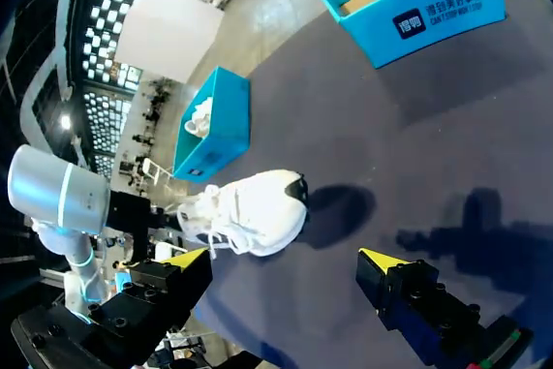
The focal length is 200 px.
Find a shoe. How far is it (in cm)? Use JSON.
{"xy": [257, 213], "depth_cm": 22.7}
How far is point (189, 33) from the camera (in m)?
4.094
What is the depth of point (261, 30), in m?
2.576
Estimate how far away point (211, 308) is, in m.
0.652
